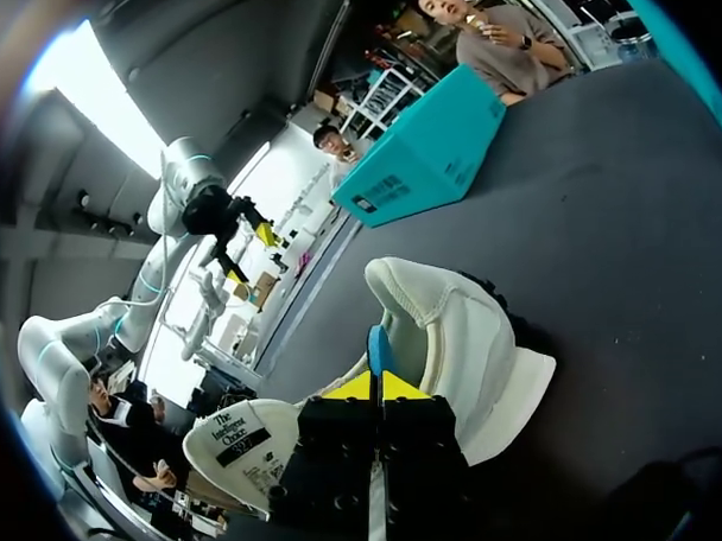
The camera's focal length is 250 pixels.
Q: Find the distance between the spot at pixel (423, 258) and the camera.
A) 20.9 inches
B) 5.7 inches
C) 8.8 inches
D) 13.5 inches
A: D
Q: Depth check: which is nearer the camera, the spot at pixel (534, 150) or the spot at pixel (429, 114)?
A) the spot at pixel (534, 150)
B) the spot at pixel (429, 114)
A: A
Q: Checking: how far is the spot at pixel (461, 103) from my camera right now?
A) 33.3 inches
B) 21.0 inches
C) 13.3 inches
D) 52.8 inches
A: C
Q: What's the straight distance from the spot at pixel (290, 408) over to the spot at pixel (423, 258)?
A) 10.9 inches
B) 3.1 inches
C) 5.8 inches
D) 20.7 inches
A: A
